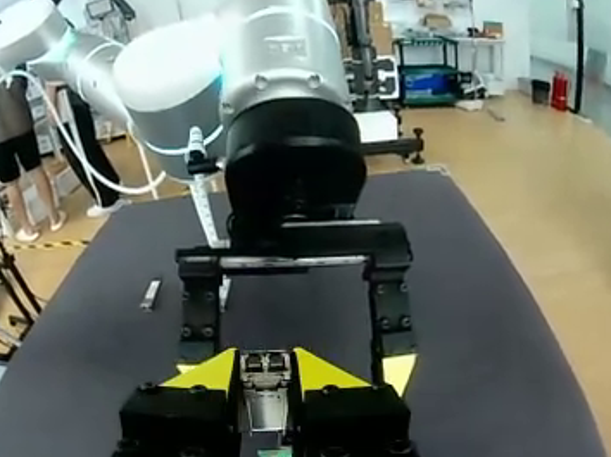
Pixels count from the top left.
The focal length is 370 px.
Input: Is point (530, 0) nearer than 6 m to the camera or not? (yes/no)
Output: Yes
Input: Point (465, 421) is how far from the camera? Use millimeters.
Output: Close to 271 mm.
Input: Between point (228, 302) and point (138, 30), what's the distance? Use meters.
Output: About 3.818 m apart.
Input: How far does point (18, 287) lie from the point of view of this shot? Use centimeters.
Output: Depth: 152.6 cm.
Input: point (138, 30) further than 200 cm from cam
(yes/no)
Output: Yes
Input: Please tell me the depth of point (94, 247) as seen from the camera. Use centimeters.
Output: I'd estimate 57.9 cm.
